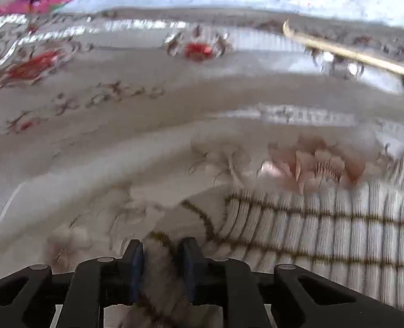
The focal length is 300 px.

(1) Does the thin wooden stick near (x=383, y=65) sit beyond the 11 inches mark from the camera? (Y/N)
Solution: Y
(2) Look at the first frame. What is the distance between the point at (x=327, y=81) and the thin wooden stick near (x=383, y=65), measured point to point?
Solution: 5 inches
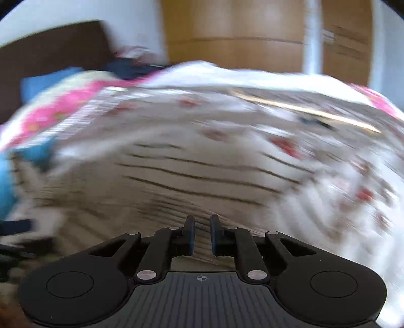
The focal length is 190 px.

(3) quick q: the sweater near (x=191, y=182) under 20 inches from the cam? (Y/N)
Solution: Y
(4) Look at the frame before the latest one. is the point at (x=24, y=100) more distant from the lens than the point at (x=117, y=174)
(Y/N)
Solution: Y
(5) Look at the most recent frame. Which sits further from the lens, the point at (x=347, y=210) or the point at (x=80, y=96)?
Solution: the point at (x=80, y=96)
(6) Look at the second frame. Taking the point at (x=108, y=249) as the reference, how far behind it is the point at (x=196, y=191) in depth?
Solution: 7 inches
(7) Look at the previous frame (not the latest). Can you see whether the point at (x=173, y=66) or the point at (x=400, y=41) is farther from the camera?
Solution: the point at (x=400, y=41)
